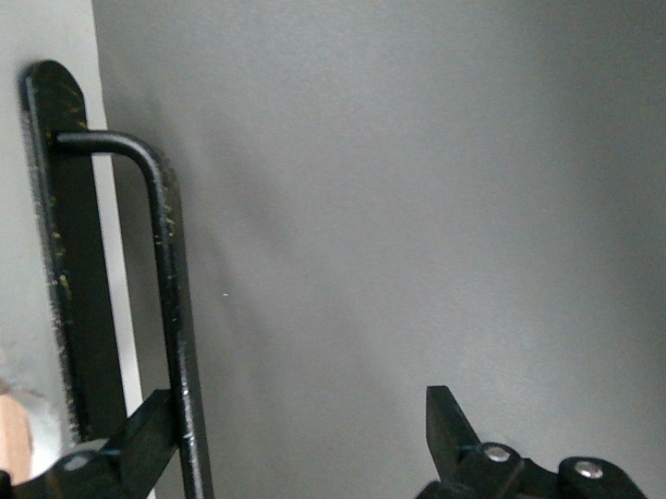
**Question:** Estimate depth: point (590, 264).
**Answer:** roughly 29.6 centimetres

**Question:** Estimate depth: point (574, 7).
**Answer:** roughly 27.3 centimetres

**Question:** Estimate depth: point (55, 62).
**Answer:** roughly 15.5 centimetres

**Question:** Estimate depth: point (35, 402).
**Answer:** roughly 13.1 centimetres

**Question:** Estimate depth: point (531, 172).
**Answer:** roughly 28.6 centimetres

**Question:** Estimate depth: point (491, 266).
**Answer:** roughly 29.3 centimetres

